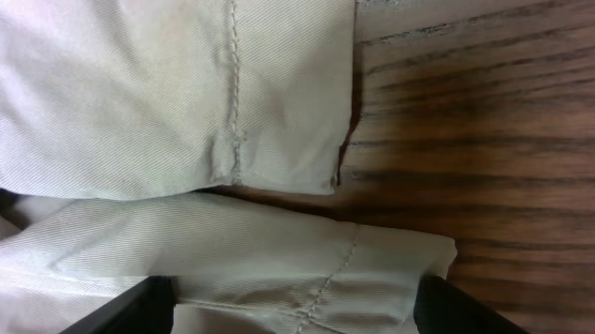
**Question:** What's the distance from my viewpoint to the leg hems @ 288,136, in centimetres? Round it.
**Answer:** 9 cm.

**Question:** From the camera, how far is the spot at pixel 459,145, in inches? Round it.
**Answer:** 3 in.

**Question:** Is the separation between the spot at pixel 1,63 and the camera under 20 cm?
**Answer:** Yes.

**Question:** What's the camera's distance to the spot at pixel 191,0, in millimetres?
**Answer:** 87 mm.

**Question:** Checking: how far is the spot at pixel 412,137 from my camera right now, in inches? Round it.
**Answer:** 3 in.

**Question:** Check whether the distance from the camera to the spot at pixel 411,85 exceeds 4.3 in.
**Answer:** No.

